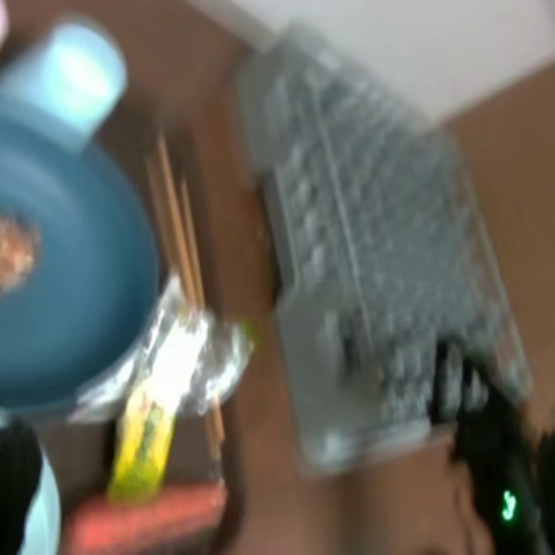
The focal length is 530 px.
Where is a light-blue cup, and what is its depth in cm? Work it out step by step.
Location: (55, 91)
Opposite edges: (29, 125), (100, 30)
Span in pixels = √((100 − 29)² + (125 − 30)²) = 119 px
Actual span ≈ 8.5 cm
Depth = focal length × actual span / span in pixels = 530 × 8.5 / 119 = 37.9 cm
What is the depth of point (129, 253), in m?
0.39
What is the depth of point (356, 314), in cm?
51.2
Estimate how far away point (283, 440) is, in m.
0.51
